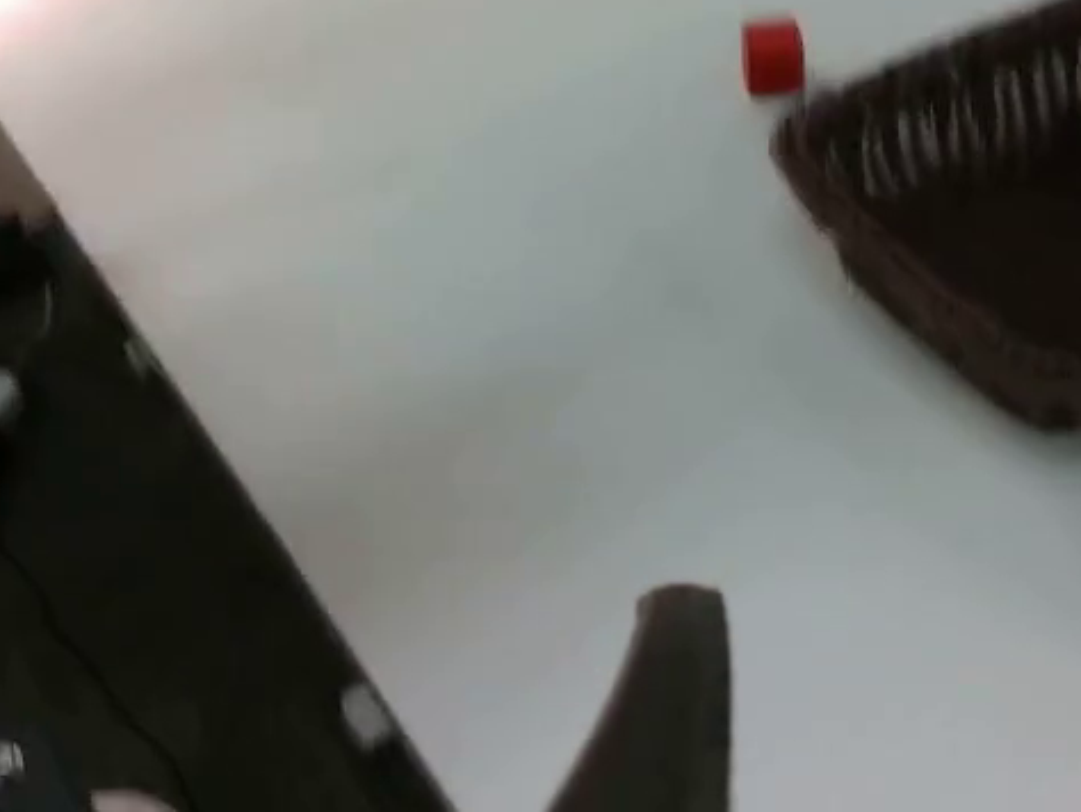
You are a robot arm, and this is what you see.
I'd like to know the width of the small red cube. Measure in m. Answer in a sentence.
It measures about 0.030 m.

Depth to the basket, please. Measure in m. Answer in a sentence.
It's about 0.623 m away.

